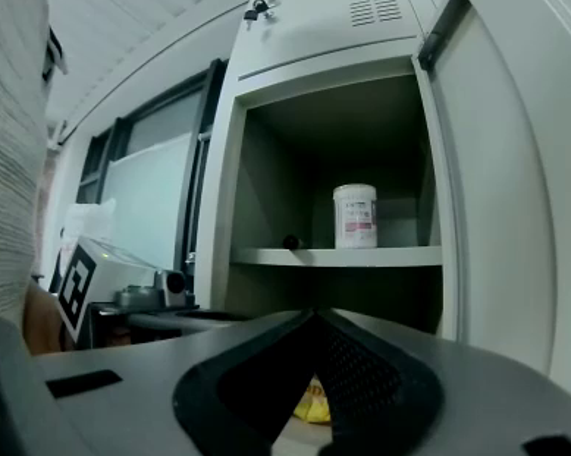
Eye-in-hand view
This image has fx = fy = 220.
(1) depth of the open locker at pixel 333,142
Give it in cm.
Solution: ~44.2 centimetres
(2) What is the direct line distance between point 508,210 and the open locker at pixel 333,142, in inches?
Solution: ~15.2 inches
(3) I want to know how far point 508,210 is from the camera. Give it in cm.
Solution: ~9.9 centimetres
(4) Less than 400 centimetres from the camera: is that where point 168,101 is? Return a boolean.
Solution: True
